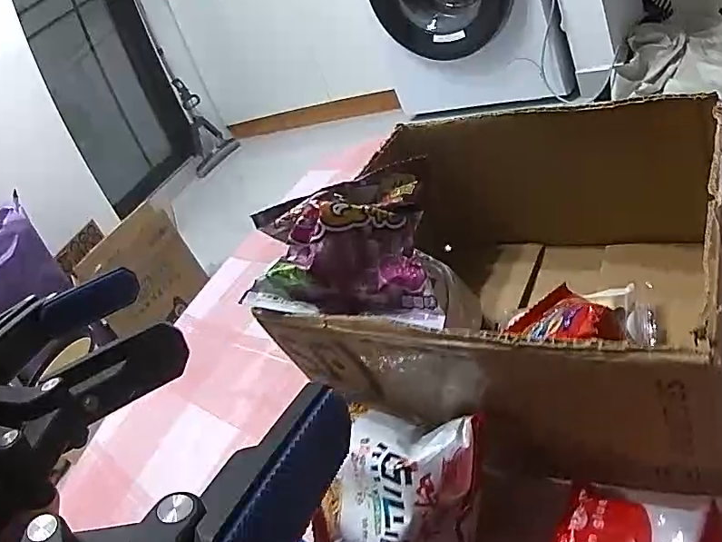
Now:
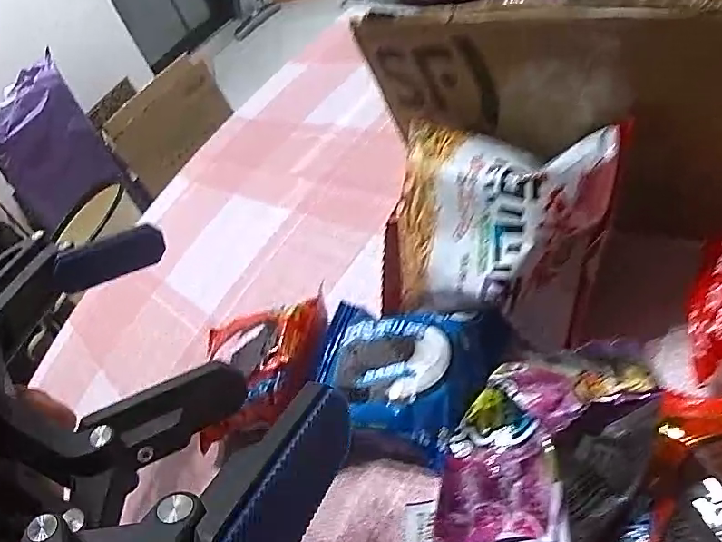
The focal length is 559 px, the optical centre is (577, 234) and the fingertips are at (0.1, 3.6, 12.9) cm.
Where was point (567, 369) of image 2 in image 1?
out of view
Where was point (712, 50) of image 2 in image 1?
[532, 369]
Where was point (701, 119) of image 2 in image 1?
[540, 411]
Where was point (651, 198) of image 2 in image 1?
[520, 457]
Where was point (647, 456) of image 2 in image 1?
out of view
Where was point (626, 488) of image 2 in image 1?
out of view
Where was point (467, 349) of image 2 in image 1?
out of view
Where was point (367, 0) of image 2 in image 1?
[261, 293]
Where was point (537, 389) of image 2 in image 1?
out of view
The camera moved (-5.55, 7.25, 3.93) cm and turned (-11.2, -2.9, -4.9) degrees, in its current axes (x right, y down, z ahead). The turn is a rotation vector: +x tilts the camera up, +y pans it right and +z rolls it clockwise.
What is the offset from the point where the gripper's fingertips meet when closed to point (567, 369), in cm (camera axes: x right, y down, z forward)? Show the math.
Same point in image 1: out of view, so can't triangulate
Depth ~ 16.6 cm
Right of the camera = (x - centre x) * depth / focal length = (567 - 577) * 16.6 / 559 = -0.3 cm
Down from the camera = (y - centre y) * depth / focal length = (369 - 234) * 16.6 / 559 = 4.0 cm
Offset = (right, down, depth) - fingertips = (-0.3, 4.0, 16.6) - (0.1, 3.6, 12.9) = (-0.4, 0.4, 3.7) cm
If I closed now, would that point be between the fingertips? no
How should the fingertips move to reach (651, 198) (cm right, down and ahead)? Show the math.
Same point in image 1: (520, 457)
Lens distortion: too large to triangulate
Depth ~ 24.8 cm
Right of the camera = (x - centre x) * depth / focal length = (651 - 577) * 24.8 / 559 = 3.3 cm
Down from the camera = (y - centre y) * depth / focal length = (198 - 234) * 24.8 / 559 = -1.6 cm
Offset = (right, down, depth) - fingertips = (3.3, -1.6, 24.8) - (0.1, 3.6, 12.9) = (3.2, -5.2, 11.9) cm
If I closed now, would that point be between the fingertips? no
